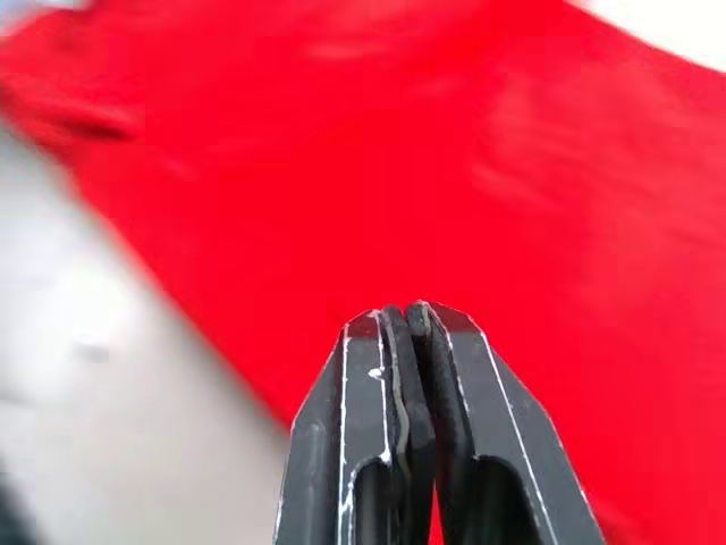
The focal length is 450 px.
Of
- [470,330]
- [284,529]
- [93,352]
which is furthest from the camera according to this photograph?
[93,352]

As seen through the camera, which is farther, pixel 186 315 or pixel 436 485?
pixel 186 315

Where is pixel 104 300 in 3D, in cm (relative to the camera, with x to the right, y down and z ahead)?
(-10.2, 1.2, 17.5)

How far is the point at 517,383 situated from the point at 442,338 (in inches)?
0.53

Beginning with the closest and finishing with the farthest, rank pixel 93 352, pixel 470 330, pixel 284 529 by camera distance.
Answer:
pixel 284 529 → pixel 470 330 → pixel 93 352

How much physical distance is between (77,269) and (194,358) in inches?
2.63

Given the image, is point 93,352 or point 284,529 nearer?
point 284,529

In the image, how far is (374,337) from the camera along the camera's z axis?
74mm

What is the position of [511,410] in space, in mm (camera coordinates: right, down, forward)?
(21, 20, 62)

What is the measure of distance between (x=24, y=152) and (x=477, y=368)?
0.778 feet

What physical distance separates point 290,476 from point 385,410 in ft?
0.049

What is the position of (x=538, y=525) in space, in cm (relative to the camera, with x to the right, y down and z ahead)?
(2.0, 2.9, 5.1)

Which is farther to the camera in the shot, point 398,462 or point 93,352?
point 93,352

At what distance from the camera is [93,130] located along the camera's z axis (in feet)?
0.702

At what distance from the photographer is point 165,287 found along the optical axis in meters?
0.181

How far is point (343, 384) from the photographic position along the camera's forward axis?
0.065 metres

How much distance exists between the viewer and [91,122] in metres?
0.214

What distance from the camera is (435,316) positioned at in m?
0.079

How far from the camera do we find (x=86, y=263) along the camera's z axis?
0.181 meters

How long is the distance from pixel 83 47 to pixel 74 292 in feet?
0.493

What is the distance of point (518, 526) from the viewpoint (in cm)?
5.4

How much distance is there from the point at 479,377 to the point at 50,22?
30.3 cm

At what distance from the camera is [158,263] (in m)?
0.186
